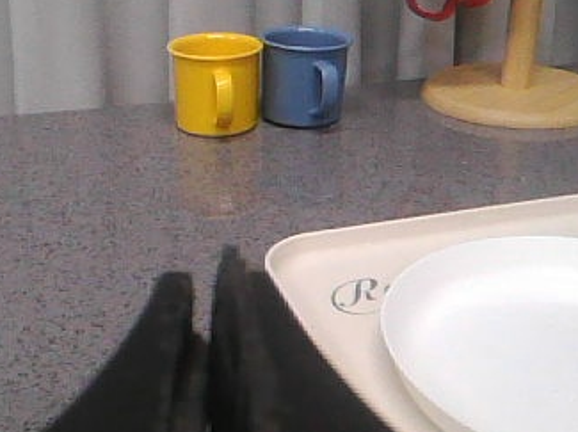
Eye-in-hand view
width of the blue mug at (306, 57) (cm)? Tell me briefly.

Roughly 6.7 cm.

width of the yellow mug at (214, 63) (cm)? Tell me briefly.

Roughly 6.7 cm.

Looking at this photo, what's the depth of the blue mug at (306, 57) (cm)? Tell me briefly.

68.5 cm, roughly.

